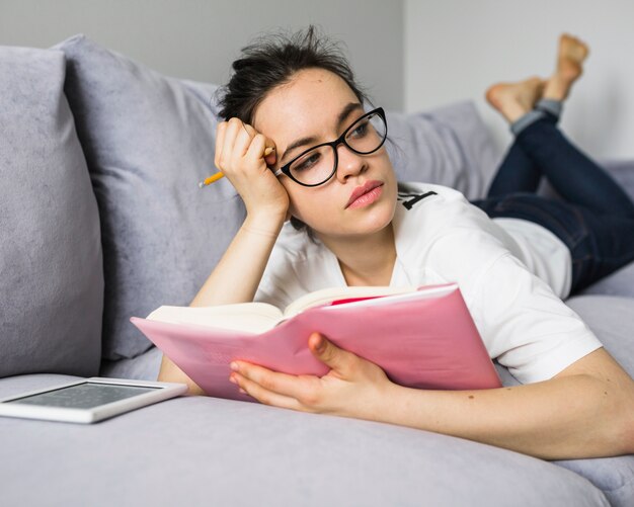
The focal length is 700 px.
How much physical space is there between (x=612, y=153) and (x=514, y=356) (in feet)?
6.10

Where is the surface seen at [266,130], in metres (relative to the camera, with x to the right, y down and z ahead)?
(-0.08, -0.20, 1.13)

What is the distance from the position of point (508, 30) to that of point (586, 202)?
994mm

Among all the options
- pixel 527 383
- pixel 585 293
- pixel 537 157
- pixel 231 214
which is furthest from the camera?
pixel 537 157

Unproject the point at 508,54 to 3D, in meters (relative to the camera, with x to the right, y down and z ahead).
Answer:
(0.74, -0.77, 2.69)

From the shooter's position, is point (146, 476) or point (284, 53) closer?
point (146, 476)

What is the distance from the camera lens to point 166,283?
1.27 metres

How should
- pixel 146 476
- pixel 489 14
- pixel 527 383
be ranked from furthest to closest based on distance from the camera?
pixel 489 14 > pixel 527 383 > pixel 146 476

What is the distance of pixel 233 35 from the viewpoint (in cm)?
201

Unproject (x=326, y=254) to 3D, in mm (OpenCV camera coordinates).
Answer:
(18, 2, 1289)

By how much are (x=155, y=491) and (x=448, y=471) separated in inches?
10.5

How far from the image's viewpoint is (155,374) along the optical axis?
1.18 meters

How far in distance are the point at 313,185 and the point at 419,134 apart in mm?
1071

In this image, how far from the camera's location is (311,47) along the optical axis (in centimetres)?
125

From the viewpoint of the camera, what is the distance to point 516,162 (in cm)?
212

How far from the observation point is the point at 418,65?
9.51 feet

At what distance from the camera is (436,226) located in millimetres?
1141

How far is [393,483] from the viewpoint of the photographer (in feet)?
2.01

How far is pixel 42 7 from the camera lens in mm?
1548

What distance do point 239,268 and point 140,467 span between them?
527 mm

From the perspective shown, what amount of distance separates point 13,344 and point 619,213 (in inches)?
63.1

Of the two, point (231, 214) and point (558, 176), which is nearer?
point (231, 214)
